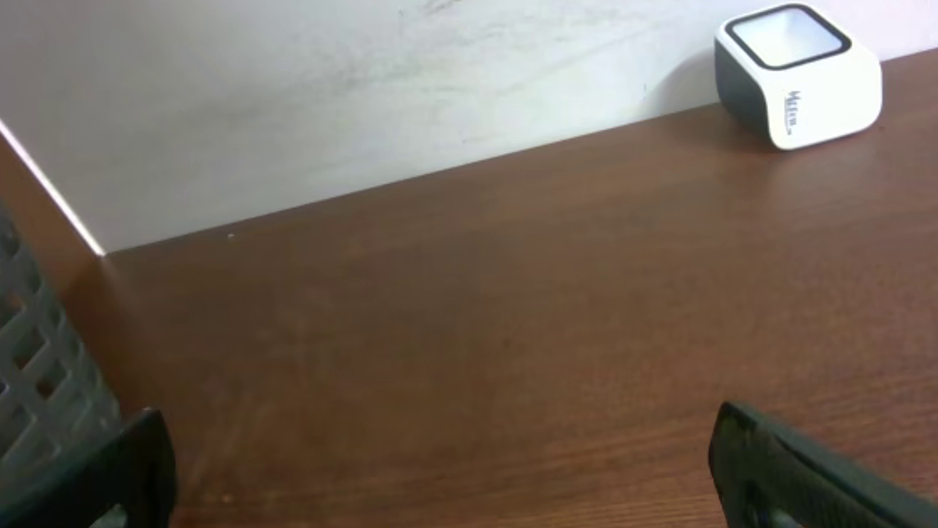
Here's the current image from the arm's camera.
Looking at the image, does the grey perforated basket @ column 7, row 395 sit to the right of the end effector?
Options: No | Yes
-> No
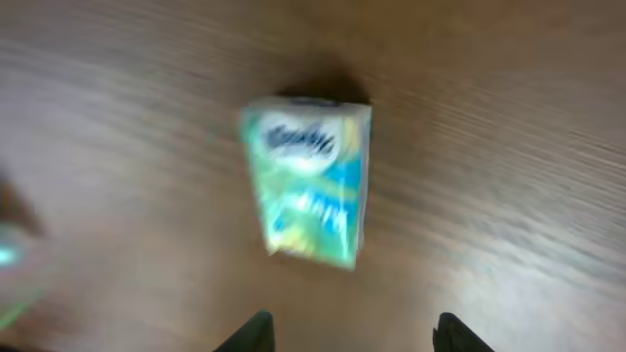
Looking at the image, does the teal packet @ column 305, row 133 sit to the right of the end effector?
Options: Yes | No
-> No
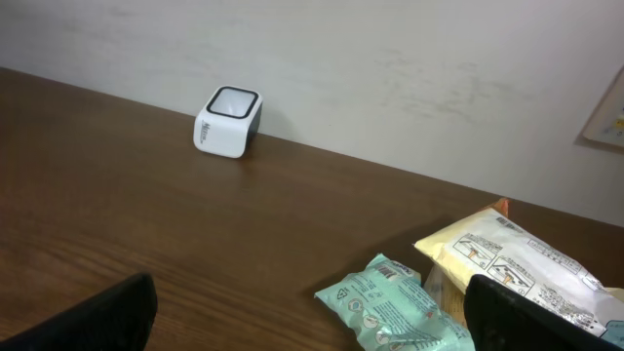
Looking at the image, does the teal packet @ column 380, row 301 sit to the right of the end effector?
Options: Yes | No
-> Yes
